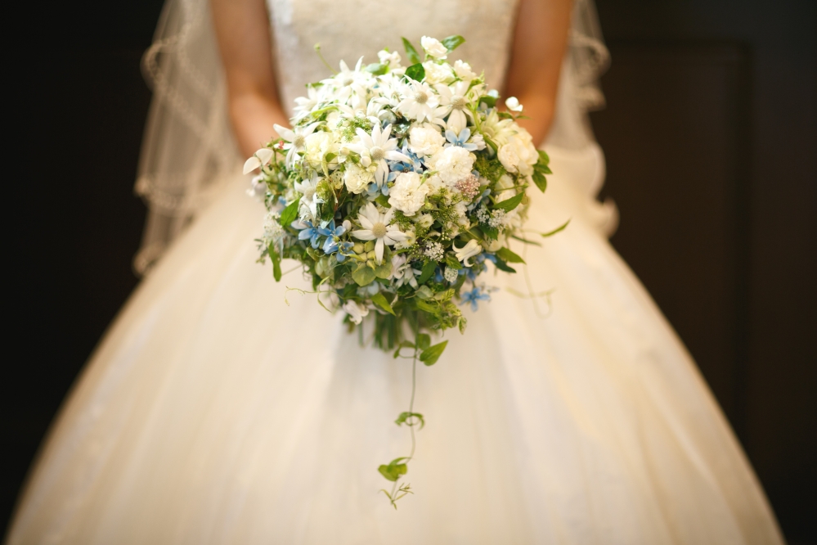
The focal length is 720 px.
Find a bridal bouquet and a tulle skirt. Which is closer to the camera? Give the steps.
Bridal bouquet: at (397, 196), depth ≈ 73.9 cm
Tulle skirt: at (329, 410), depth ≈ 93.5 cm
Comparison: 73.9 < 93.5
Closer: bridal bouquet
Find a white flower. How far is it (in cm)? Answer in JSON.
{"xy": [378, 150], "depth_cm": 75.5}
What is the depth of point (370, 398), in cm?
93.9
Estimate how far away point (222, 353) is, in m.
1.046
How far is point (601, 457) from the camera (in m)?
0.938
